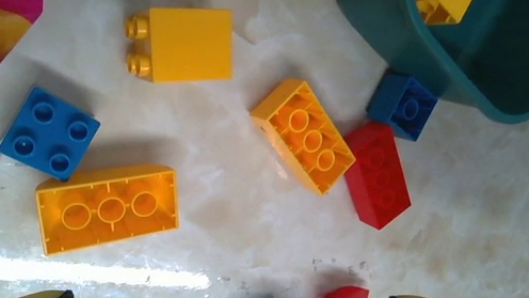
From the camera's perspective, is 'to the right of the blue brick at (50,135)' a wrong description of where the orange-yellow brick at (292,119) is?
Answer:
No.
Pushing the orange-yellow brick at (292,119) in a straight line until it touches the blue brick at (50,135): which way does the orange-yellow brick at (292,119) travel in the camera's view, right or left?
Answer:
Left.
